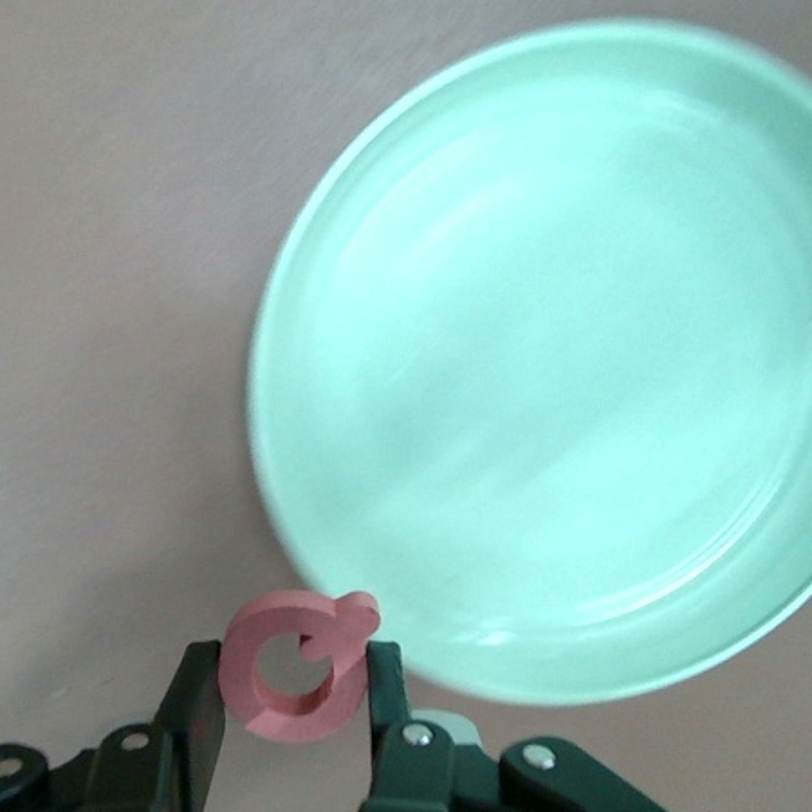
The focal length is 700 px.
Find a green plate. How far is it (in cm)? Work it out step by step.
Position in the image: (580, 358)
Edges: (579, 26), (579, 702)
Size in pixels = 702 - 26 = 676 px
Physical size ≈ 19.9 cm
Distance from the camera = focal length * physical size / size in pixels = 700 * 19.9 / 676 = 20.6 cm
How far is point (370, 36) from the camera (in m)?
0.203
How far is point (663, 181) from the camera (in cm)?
21.2
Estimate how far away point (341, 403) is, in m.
0.219
